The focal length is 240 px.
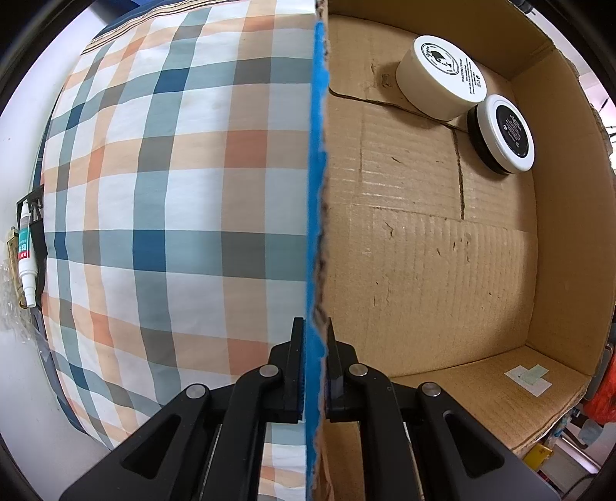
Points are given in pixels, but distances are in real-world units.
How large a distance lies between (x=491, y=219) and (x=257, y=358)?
0.22m

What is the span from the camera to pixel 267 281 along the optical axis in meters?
0.15

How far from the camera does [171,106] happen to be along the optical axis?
0.13 meters

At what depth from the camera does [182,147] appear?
0.14 metres

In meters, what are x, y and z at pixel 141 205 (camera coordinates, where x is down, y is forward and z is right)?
(-0.041, 0.139, -0.122)

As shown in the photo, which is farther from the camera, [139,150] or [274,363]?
[139,150]

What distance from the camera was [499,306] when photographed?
0.16 meters

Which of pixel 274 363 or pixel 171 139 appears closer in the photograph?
pixel 274 363

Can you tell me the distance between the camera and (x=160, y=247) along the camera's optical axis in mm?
143

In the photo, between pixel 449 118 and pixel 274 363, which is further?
pixel 449 118

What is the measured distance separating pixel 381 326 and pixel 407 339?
2.4cm

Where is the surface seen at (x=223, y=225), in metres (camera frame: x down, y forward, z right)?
(-0.024, 0.146, -0.055)

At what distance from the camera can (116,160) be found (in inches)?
5.20

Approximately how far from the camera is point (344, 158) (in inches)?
5.65

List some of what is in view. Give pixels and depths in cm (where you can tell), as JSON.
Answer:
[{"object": "box", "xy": [424, 251], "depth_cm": 15.0}, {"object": "black-lidded jar", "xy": [503, 133]}, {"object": "white jar", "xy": [439, 79], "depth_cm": 10.3}]

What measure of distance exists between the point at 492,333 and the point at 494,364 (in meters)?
0.03

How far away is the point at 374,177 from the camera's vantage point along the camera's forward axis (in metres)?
0.15

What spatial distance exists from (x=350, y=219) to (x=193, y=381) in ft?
0.55
